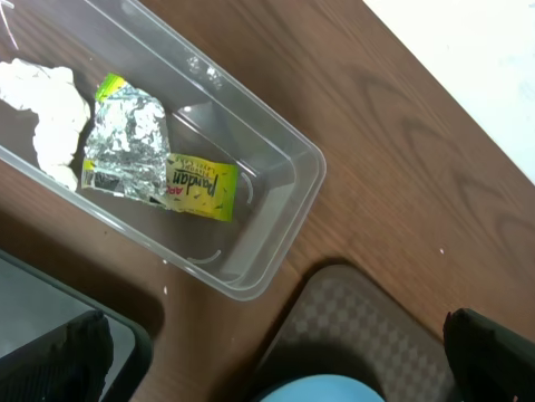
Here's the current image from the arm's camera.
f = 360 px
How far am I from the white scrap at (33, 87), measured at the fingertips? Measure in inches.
10.6 in
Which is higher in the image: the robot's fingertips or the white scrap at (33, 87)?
the white scrap at (33, 87)
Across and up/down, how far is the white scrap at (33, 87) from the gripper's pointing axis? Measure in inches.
left 6.9 in, then up 1.3 in
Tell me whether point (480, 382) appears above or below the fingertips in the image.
below
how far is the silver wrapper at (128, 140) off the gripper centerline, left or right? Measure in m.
left 0.118 m
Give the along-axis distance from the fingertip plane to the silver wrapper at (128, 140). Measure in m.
0.211 m
